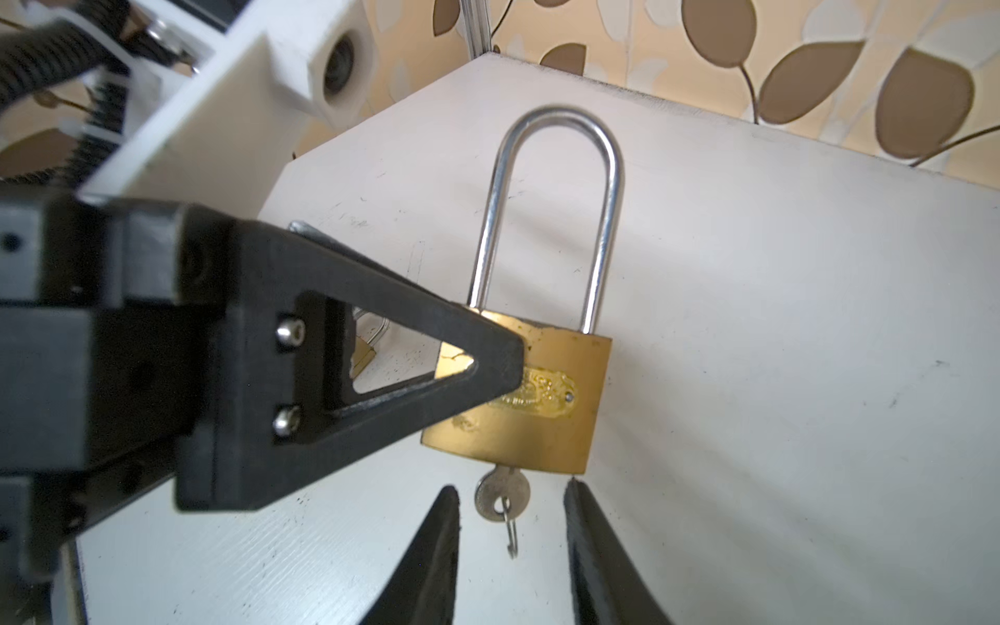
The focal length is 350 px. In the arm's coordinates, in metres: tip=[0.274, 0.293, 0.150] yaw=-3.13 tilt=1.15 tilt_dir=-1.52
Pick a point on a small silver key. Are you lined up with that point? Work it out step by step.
Small silver key: at (501, 489)
Where the gripper would land if it went straight down: (530, 557)
Error right in the picture ~ -0.005 m
Error up in the picture ~ 0.009 m
Picture right, in the arm's axes = (cos(yaw), sin(yaw)) = (cos(-3.13), sin(-3.13)) = (-1.000, -0.012)
Picture up, in the arm's axes = (-sin(yaw), cos(yaw)) = (0.012, -1.000)
Move = error right * picture right + error up * picture up = -0.005 * (-1.000, -0.012) + 0.009 * (0.012, -1.000) = (0.005, -0.009) m
New position = tip + move = (0.274, 0.293) + (0.005, -0.009) = (0.279, 0.284) m
Distance to move = sqrt(0.005**2 + (-0.009)**2) = 0.010 m
Lined up (within 0.02 m)? 0.010 < 0.02, so yes
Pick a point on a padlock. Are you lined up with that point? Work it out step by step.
Padlock: at (533, 428)
Where the gripper would land if it went straight down: (530, 557)
Error right in the picture ~ 0.007 m
Error up in the picture ~ 0.023 m
Picture right, in the arm's axes = (cos(yaw), sin(yaw)) = (cos(-3.13), sin(-3.13)) = (-1.000, -0.012)
Picture up, in the arm's axes = (-sin(yaw), cos(yaw)) = (0.012, -1.000)
Move = error right * picture right + error up * picture up = 0.007 * (-1.000, -0.012) + 0.023 * (0.012, -1.000) = (-0.007, -0.023) m
New position = tip + move = (0.274, 0.293) + (-0.007, -0.023) = (0.267, 0.270) m
Distance to move = sqrt((-0.007)**2 + (-0.023)**2) = 0.024 m
Lined up (within 0.02 m)? 0.024 >= 0.02, so no
